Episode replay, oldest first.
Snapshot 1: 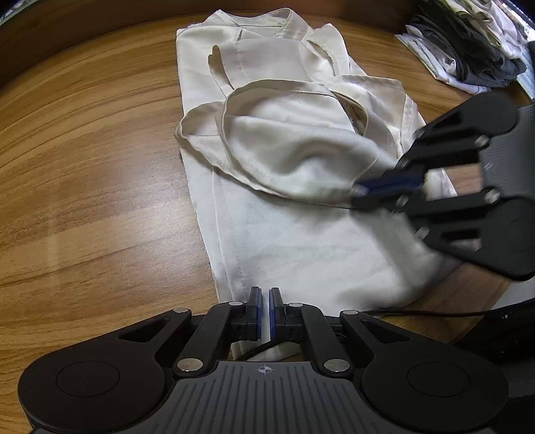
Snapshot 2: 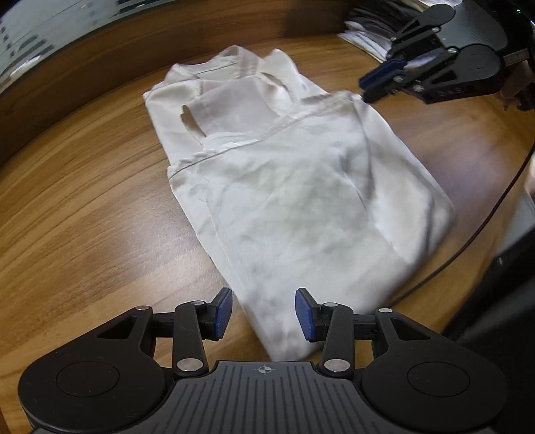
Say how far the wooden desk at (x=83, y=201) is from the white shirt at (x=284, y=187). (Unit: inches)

Roughly 9.6 inches.

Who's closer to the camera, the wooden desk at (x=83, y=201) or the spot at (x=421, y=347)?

The closer one is the spot at (x=421, y=347).

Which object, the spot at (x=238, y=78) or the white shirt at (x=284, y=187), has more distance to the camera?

The spot at (x=238, y=78) lies farther out.

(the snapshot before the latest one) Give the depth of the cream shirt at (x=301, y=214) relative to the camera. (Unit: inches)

Maybe 7.3 inches.

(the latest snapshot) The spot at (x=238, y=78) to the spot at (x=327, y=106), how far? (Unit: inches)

About 5.7 inches, straight-line.

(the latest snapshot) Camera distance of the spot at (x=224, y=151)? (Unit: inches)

Roughly 10.1 inches.

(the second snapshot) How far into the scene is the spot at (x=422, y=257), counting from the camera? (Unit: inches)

It's 8.3 inches away.

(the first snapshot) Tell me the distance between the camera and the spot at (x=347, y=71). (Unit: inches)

About 9.6 inches from the camera.

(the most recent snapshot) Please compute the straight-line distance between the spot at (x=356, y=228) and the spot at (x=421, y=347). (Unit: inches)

That's roughly 6.8 inches.

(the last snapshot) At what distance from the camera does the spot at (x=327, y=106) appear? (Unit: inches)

Depth: 11.1 inches.

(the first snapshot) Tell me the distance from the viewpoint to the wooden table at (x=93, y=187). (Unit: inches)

The wooden table at (x=93, y=187) sits about 7.1 inches away.

